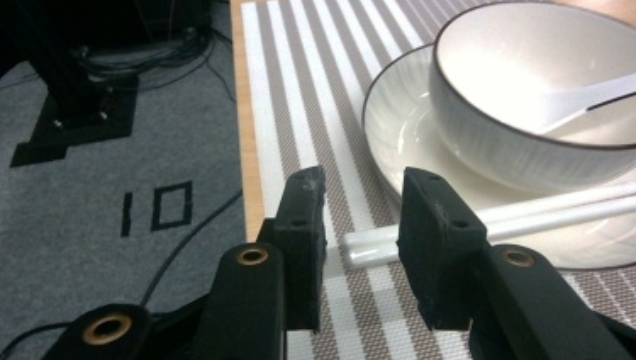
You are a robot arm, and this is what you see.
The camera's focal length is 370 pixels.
Which has the larger distance to the camera, the spot at pixel (373, 298) or the spot at pixel (141, 51)?
a. the spot at pixel (141, 51) b. the spot at pixel (373, 298)
=> a
For this image, determine the depth of the spot at pixel (146, 191).
a. 450 centimetres b. 103 centimetres c. 215 centimetres
=> b
Hey, which is nearer the camera, the spot at pixel (577, 101) or the spot at pixel (290, 201)?
a. the spot at pixel (577, 101) b. the spot at pixel (290, 201)
=> b
For this image, determine the depth of the spot at pixel (533, 109).
a. 6 centimetres b. 11 centimetres c. 20 centimetres
=> c
How far would I have to move to get from the spot at pixel (290, 201) to the spot at pixel (373, 298) in a straight line?
a. 8 centimetres b. 5 centimetres c. 11 centimetres d. 3 centimetres
=> c
